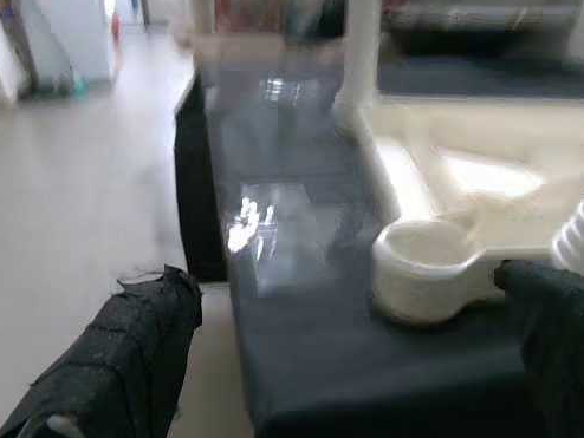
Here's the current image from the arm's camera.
Query: Find a socket and give the pixel. It may not be in the frame, in which case answer "none".
Result: (x=424, y=267)
